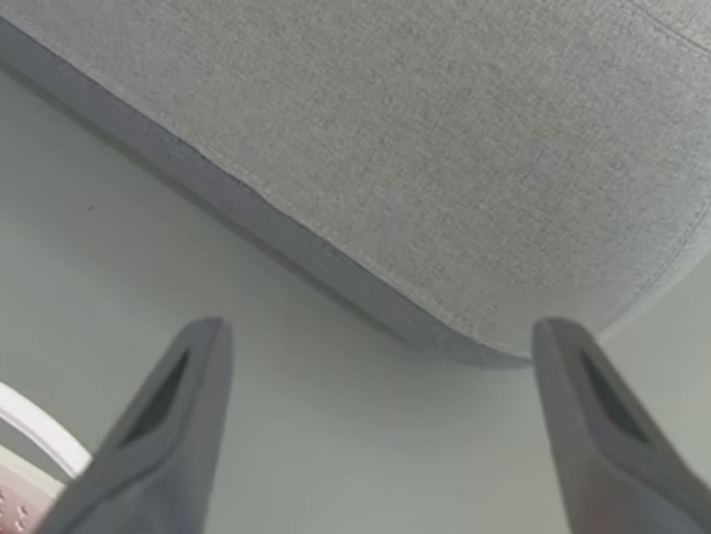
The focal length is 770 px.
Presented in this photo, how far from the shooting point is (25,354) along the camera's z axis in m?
0.493

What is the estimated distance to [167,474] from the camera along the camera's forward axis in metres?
0.081

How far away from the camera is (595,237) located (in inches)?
15.47

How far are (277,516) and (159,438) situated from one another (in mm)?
430

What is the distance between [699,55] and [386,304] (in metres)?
0.261

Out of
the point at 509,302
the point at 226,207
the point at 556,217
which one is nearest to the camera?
the point at 556,217

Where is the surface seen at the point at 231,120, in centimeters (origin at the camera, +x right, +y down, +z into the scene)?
(-7.4, -8.6, 45.4)

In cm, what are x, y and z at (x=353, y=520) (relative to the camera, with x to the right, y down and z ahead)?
(-0.1, 16.5, 50.4)

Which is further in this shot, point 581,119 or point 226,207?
point 226,207

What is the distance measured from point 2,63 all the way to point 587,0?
1.598 ft

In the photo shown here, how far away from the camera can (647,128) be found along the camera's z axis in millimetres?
352

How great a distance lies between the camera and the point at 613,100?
0.349 m

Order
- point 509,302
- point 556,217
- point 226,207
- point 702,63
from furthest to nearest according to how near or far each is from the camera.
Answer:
point 226,207, point 509,302, point 556,217, point 702,63

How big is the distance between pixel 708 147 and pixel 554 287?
0.368 ft

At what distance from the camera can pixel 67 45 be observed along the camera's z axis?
19.12 inches

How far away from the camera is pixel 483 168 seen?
39.1 cm

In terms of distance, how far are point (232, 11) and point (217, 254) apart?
0.230 m

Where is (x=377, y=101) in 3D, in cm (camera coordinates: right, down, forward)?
(1.1, -8.5, 39.4)

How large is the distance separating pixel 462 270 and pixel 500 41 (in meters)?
0.141

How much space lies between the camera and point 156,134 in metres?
0.515

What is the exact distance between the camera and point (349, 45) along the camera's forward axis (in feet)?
1.254
